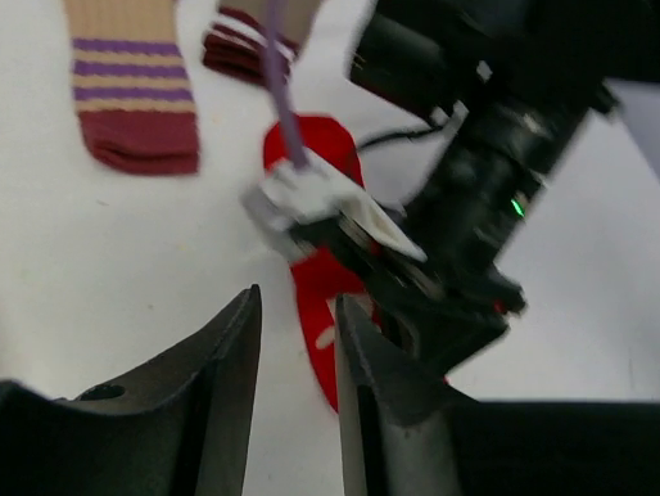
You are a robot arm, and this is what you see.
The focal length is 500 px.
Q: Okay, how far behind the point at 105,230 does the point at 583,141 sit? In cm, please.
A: 25.8 centimetres
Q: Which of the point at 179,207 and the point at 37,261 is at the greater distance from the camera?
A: The point at 179,207
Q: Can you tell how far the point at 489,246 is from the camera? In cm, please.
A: 25.7 centimetres
